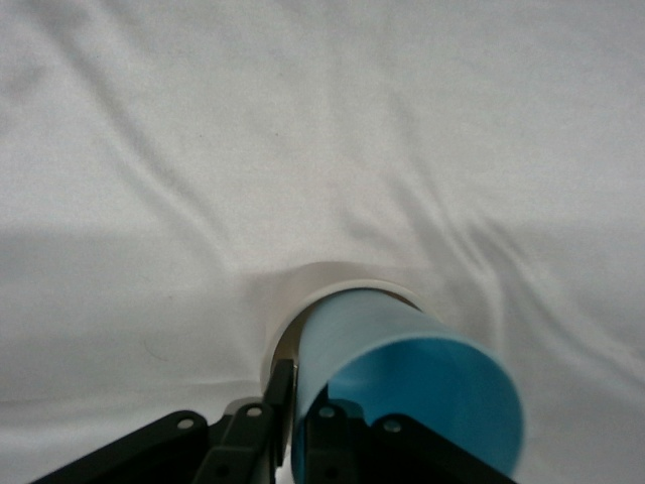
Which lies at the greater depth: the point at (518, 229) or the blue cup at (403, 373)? The point at (518, 229)
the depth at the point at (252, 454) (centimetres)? 9.1 cm
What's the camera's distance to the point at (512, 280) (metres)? 0.286 m
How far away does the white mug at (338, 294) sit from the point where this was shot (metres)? 0.190 m
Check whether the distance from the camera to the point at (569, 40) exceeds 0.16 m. Yes
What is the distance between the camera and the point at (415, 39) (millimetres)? 257 mm
